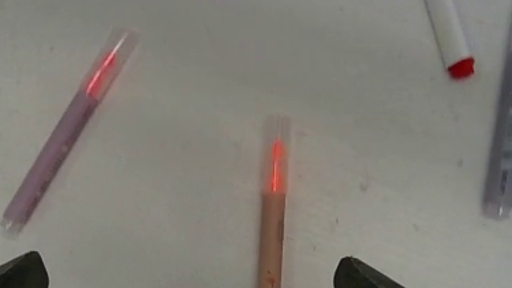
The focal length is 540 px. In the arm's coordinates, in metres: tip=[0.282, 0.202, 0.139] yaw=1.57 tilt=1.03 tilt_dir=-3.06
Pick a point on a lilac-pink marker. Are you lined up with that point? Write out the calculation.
Lilac-pink marker: at (122, 41)
Where the gripper would land if lowered vertically: (231, 277)
Offset right in the picture ≈ -0.059 m
Offset up in the picture ≈ 0.124 m
Picture right, in the arm's axes = (cos(yaw), sin(yaw)) = (cos(1.57), sin(1.57)) = (0.001, 1.000)
Picture up, in the arm's axes = (-sin(yaw), cos(yaw)) = (-1.000, 0.001)
Move = offset right · picture right + offset up · picture up = -0.059 · (0.001, 1.000) + 0.124 · (-1.000, 0.001) = (-0.124, -0.059) m
New position = tip + move = (0.282, 0.202) + (-0.124, -0.059) = (0.158, 0.143) m
Distance to move = √((-0.124)² + (-0.059)²) = 0.137 m
Lined up (within 0.02 m)? 0.137 ≥ 0.02, so no
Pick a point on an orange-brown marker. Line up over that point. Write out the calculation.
Orange-brown marker: at (276, 157)
Where the gripper would land if lowered vertically: (231, 277)
Offset right in the picture ≈ 0.022 m
Offset up in the picture ≈ 0.058 m
Picture right, in the arm's axes = (cos(yaw), sin(yaw)) = (cos(1.57), sin(1.57)) = (0.001, 1.000)
Picture up, in the arm's axes = (-sin(yaw), cos(yaw)) = (-1.000, 0.001)
Move = offset right · picture right + offset up · picture up = 0.022 · (0.001, 1.000) + 0.058 · (-1.000, 0.001) = (-0.058, 0.022) m
New position = tip + move = (0.282, 0.202) + (-0.058, 0.022) = (0.224, 0.224) m
Distance to move = √((-0.058)² + 0.022²) = 0.062 m
Lined up to begin with (within 0.02 m)? 0.062 ≥ 0.02, so no
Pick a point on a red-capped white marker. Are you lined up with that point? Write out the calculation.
Red-capped white marker: at (459, 59)
Where the gripper would land if lowered vertically: (231, 277)
Offset right in the picture ≈ 0.111 m
Offset up in the picture ≈ 0.105 m
Picture right, in the arm's axes = (cos(yaw), sin(yaw)) = (cos(1.57), sin(1.57)) = (0.001, 1.000)
Picture up, in the arm's axes = (-sin(yaw), cos(yaw)) = (-1.000, 0.001)
Move = offset right · picture right + offset up · picture up = 0.111 · (0.001, 1.000) + 0.105 · (-1.000, 0.001) = (-0.105, 0.111) m
New position = tip + move = (0.282, 0.202) + (-0.105, 0.111) = (0.177, 0.313) m
Distance to move = √((-0.105)² + 0.111²) = 0.153 m
Lined up (within 0.02 m)? 0.153 ≥ 0.02, so no
